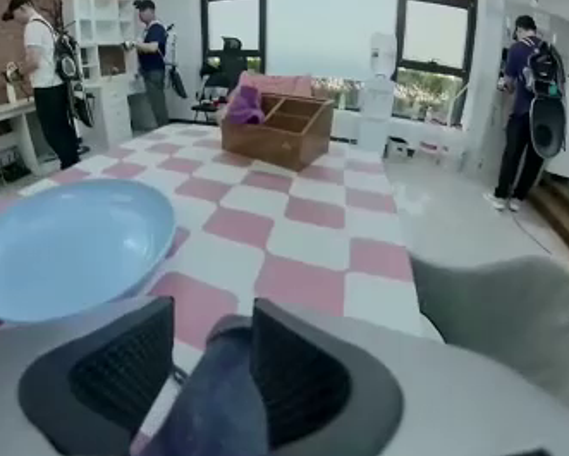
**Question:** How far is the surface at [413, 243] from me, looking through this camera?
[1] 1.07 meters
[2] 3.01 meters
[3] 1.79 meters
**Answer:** 3

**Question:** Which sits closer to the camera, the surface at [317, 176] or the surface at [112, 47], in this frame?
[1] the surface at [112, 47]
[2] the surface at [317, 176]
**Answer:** 2

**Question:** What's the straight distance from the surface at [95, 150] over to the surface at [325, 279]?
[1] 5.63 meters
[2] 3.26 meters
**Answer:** 2

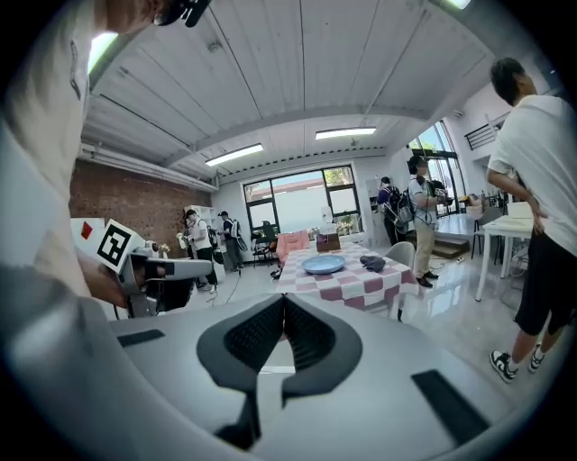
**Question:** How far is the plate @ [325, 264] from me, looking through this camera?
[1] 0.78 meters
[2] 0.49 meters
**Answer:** 1

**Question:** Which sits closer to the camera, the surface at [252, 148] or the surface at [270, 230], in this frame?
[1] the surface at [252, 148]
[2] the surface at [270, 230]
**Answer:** 1

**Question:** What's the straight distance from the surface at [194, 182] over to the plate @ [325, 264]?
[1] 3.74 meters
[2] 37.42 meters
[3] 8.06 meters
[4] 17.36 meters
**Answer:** 1

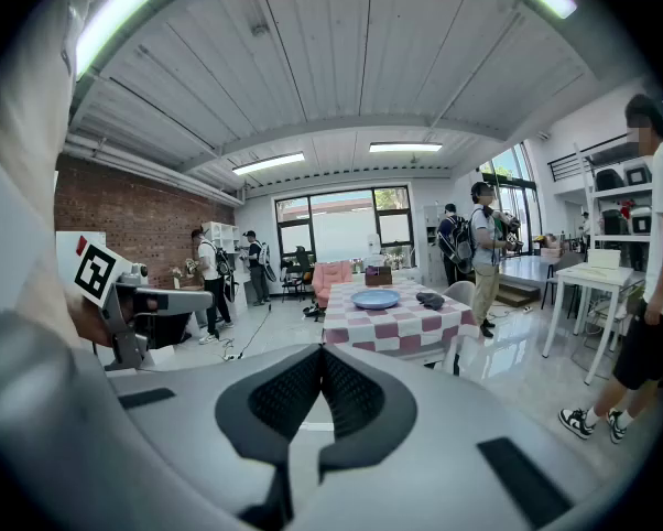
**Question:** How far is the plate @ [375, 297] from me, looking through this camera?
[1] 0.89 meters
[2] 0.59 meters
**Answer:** 1

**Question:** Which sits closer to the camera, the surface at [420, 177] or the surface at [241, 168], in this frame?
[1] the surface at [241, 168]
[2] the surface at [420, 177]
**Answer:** 1

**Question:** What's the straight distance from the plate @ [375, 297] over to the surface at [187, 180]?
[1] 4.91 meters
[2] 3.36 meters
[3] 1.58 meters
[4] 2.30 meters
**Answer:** 2

